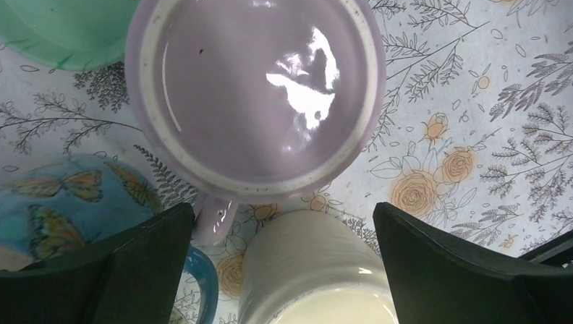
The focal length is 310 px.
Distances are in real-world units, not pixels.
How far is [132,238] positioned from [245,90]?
66 mm

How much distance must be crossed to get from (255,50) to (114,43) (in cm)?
10.8

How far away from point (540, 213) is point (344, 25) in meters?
0.270

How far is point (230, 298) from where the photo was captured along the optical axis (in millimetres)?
239

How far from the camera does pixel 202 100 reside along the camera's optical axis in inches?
4.68

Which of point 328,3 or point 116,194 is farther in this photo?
point 116,194

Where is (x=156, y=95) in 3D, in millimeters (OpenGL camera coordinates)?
(-48, 25, -115)

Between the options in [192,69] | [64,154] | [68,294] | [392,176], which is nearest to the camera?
[68,294]

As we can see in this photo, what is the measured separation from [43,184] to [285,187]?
0.362ft

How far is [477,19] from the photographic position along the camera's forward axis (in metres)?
0.214

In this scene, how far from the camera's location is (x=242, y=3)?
113 mm

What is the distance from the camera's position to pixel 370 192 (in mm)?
235

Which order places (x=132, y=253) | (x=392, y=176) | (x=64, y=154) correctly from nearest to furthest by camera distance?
(x=132, y=253) → (x=64, y=154) → (x=392, y=176)

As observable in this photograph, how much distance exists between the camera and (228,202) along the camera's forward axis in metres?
0.143

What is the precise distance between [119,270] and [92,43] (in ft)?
0.489

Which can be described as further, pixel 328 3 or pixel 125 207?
pixel 125 207

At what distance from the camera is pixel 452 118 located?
9.06 inches

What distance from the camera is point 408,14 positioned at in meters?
0.205

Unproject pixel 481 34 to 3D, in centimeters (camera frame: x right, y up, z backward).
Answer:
(13.8, 9.0, -21.7)

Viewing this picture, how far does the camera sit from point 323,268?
5.98 inches

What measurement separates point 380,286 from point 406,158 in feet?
0.365

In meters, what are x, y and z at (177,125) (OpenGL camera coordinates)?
(-0.041, 0.014, -0.119)

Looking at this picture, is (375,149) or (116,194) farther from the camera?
(375,149)
